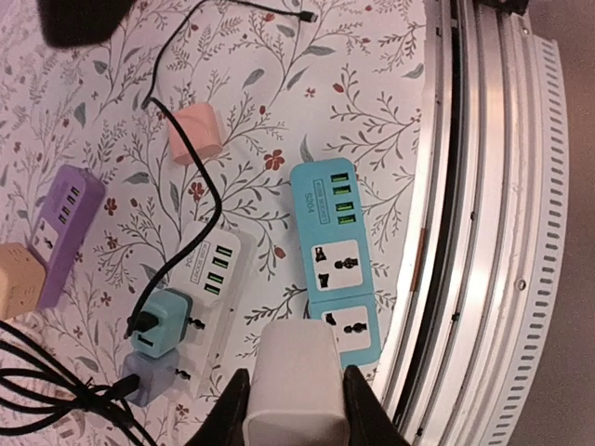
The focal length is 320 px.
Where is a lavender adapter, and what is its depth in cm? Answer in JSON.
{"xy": [75, 195], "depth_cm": 25.1}
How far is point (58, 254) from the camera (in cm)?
25.1
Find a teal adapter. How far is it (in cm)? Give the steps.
Location: (329, 214)
Endpoints: (305, 268), (369, 258)
Apparent span = √((369 − 305)² + (268 − 258)²) = 65 px
Real span ≈ 4.7 cm
Distance = focal length × real span ÷ apparent span = 320 × 4.7 ÷ 65 = 23.1 cm
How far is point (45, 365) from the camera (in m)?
0.119
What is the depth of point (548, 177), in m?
0.241
